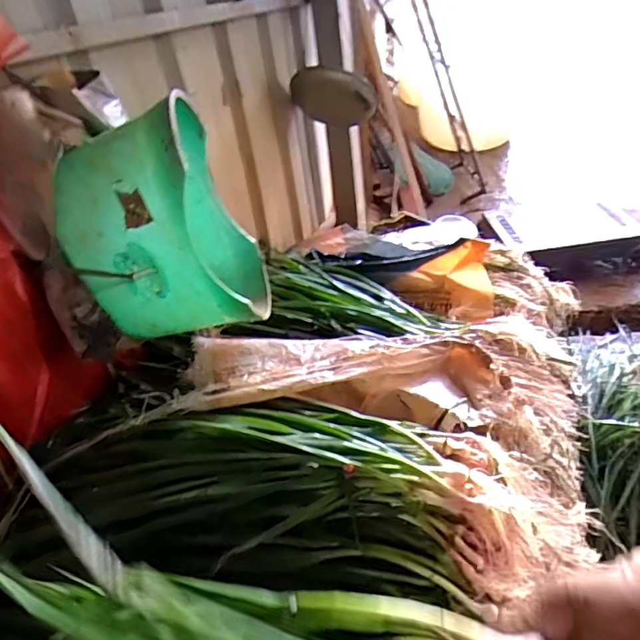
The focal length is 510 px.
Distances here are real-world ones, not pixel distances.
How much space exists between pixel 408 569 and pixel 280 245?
107.2 centimetres

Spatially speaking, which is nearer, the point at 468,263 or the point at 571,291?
the point at 468,263

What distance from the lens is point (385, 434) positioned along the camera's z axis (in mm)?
604

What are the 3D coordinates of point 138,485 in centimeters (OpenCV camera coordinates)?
(-20.4, 18.5, 56.7)

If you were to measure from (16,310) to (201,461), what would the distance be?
292mm

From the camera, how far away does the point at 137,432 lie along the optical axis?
62.3cm

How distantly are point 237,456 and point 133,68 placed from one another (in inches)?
29.60

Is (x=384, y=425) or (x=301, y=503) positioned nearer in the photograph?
(x=301, y=503)

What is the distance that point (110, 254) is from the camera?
0.60 meters

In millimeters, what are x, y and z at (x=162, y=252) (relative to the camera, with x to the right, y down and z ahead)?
(-190, -81, 611)

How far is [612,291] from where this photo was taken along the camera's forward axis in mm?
2155

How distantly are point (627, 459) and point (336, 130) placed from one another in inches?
46.29

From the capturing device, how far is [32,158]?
1.831 ft

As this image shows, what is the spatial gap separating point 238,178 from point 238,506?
889 millimetres

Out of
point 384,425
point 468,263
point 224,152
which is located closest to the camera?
point 384,425

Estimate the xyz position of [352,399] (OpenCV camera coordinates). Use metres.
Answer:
(0.046, 0.112, 0.712)

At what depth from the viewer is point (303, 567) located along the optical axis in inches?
20.73

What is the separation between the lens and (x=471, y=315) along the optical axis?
99.0cm

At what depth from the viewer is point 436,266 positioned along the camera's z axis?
1044 mm

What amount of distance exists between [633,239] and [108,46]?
7.371ft

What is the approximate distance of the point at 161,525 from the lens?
533 mm

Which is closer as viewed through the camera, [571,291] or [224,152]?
[224,152]

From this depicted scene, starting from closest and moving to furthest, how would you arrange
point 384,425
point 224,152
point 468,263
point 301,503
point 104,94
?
1. point 301,503
2. point 384,425
3. point 104,94
4. point 468,263
5. point 224,152
